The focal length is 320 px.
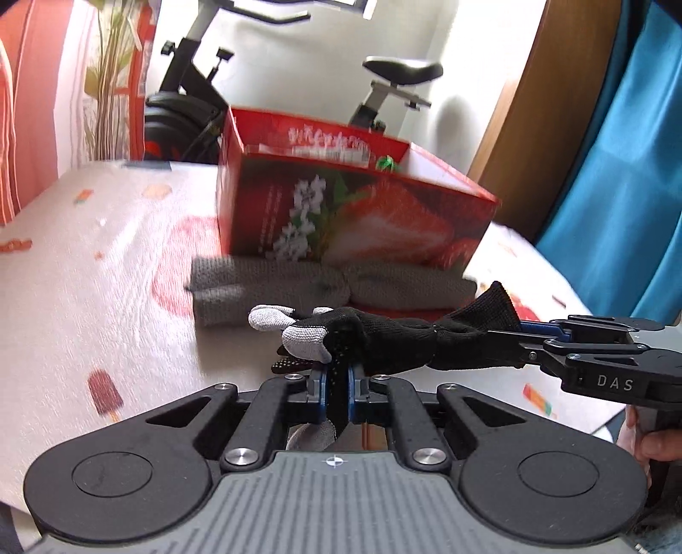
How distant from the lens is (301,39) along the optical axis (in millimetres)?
909

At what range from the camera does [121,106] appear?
0.499 meters

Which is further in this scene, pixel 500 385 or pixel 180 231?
pixel 180 231

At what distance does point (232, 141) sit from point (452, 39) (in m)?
1.073

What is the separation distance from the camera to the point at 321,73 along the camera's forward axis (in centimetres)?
100.6

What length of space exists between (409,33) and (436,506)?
1.397 m

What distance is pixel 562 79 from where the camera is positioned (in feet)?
1.800

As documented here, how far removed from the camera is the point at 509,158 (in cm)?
70.0

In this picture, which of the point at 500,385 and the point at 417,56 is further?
the point at 417,56

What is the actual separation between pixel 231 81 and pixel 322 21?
1.346 ft

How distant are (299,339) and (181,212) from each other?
1.076 feet

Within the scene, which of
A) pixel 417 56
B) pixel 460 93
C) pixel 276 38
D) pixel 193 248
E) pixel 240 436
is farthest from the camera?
pixel 417 56

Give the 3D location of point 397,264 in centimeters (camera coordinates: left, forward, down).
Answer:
(-6.6, 33.3, -2.4)

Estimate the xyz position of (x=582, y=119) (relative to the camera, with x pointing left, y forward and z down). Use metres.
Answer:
(-0.726, 0.626, -0.492)

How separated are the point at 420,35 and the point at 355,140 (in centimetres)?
95.5

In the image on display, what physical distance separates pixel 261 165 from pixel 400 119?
1.167 meters

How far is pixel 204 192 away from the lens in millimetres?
433

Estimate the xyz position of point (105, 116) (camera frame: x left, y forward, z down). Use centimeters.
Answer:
(47.1, 45.8, -35.0)

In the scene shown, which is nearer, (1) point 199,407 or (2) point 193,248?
(1) point 199,407

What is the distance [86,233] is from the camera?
281 millimetres

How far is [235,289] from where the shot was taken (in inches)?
9.28

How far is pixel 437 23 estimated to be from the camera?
90.6cm

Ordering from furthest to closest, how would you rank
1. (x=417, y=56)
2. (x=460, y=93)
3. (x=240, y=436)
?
(x=417, y=56), (x=460, y=93), (x=240, y=436)
